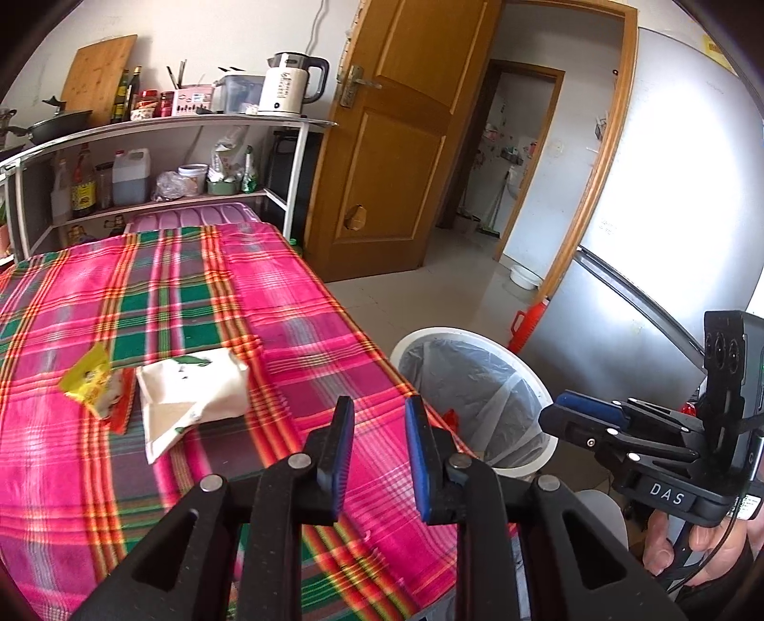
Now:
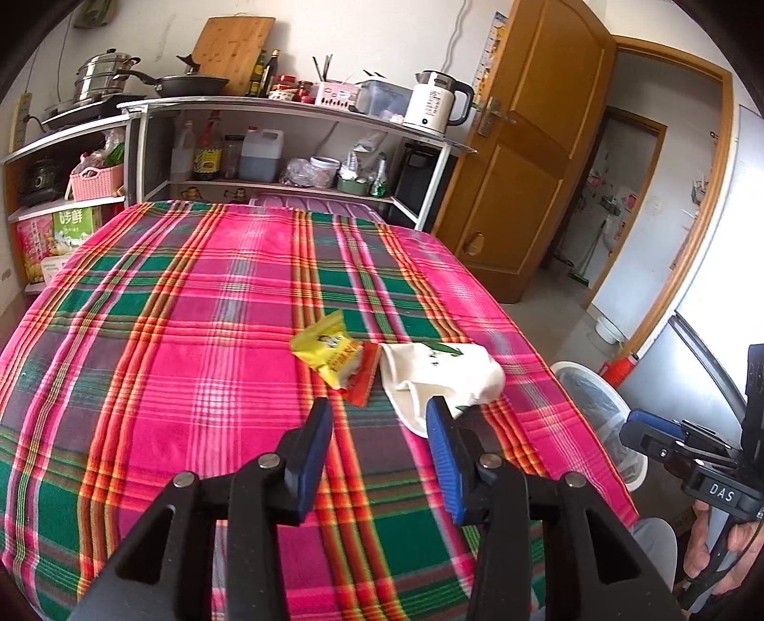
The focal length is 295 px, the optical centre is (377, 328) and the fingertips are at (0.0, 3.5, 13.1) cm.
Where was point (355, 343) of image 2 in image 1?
[106, 374]
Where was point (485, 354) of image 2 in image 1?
[231, 359]
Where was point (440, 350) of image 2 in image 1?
[188, 362]
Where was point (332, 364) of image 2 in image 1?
[89, 398]
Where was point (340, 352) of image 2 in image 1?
[93, 385]
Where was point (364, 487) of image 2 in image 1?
[117, 513]
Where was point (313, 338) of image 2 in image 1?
[79, 376]
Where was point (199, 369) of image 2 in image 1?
[27, 419]
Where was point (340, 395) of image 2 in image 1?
[107, 425]
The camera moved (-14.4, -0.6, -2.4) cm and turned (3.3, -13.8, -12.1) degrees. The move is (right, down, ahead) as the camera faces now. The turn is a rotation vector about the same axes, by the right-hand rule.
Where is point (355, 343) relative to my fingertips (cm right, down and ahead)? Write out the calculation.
In image 1: (106, 374)
Lens distortion: too large to triangulate
Depth by eye ≈ 20.6 cm
Right of the camera = (x - centre x) · depth / focal length = (355 - 377) · 20.6 / 295 = -1.5 cm
Down from the camera = (y - centre y) · depth / focal length = (343 - 328) · 20.6 / 295 = 1.0 cm
Offset = (right, down, depth) - fingertips = (-1.5, 1.0, 20.6) - (0.0, 3.5, 13.1) = (-1.5, -2.5, 7.5) cm
Between the fingers? no
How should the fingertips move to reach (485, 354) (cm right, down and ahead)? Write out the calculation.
In image 1: (231, 359)
Lens distortion: too large to triangulate
Depth by eye ≈ 22.2 cm
Right of the camera ≈ 8.6 cm
Down from the camera ≈ 2.1 cm
Offset = (right, down, depth) - fingertips = (8.6, 2.1, 22.2) - (0.0, 3.5, 13.1) = (8.6, -1.4, 9.1) cm
Between the fingers? no
